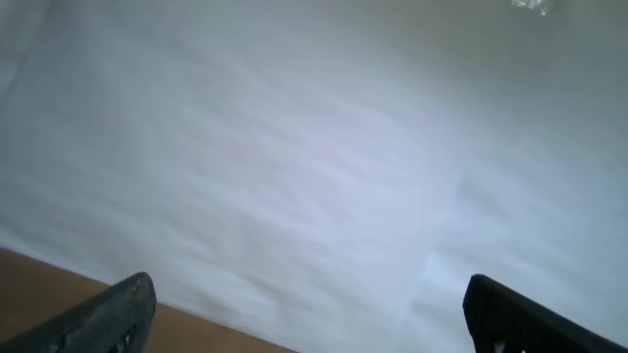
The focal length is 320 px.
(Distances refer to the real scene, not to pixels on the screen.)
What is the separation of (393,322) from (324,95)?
480mm

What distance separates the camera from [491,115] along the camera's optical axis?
2.115 ft

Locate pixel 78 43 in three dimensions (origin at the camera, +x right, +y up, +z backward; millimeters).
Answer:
(-438, 256, -602)

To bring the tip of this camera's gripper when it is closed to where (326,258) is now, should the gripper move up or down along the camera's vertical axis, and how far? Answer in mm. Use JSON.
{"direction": "down", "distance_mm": 126}

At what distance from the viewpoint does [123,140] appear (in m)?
0.609

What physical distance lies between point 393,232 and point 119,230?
540 mm

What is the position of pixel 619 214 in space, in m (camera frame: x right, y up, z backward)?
(0.647, -0.076, -0.653)

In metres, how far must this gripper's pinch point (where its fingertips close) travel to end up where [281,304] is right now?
0.582

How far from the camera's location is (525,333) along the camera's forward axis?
0.229 feet

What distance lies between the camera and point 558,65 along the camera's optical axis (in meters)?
0.650

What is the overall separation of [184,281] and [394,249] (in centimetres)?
42.2

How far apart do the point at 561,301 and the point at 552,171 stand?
0.272m

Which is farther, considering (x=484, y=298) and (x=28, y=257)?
(x=28, y=257)

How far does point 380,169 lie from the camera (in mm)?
635

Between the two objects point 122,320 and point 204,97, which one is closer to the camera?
point 122,320

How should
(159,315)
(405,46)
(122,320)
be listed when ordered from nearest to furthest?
1. (122,320)
2. (159,315)
3. (405,46)

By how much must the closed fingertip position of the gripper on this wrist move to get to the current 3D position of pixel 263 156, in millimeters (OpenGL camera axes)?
(-86, 77, -526)

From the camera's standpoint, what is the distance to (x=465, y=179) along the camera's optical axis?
2.111 feet

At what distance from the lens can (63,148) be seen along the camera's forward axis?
60.3 centimetres

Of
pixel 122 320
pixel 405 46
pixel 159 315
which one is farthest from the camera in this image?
pixel 405 46

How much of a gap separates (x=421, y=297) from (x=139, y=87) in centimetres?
69.9

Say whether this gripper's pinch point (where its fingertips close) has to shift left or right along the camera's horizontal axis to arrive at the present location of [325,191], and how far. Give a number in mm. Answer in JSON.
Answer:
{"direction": "right", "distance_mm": 36}

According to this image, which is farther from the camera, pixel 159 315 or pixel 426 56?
pixel 426 56

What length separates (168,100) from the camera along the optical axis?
2.010 ft

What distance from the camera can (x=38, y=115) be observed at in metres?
0.599

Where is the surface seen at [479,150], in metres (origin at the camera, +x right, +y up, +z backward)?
(0.350, 0.055, -0.644)

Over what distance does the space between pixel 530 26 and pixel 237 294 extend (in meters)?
0.806
